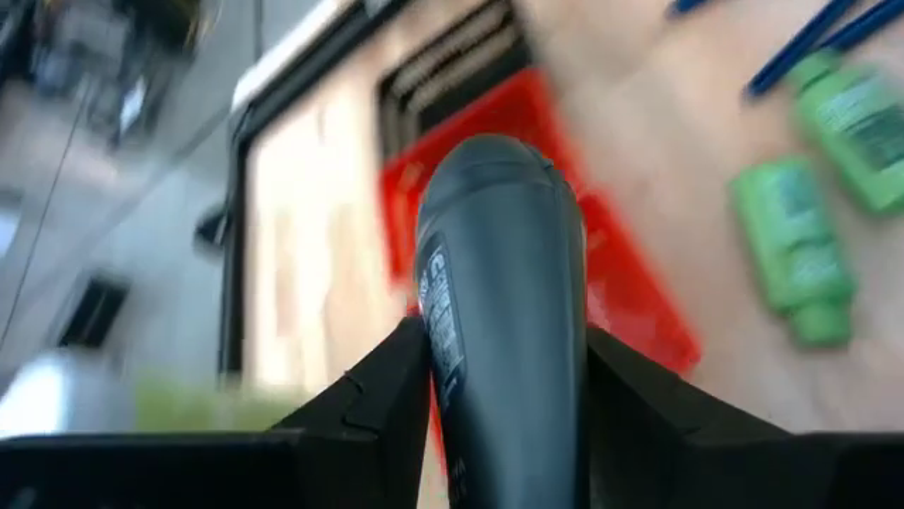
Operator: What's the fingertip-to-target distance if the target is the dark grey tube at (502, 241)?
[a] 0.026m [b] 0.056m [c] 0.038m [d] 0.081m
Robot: c
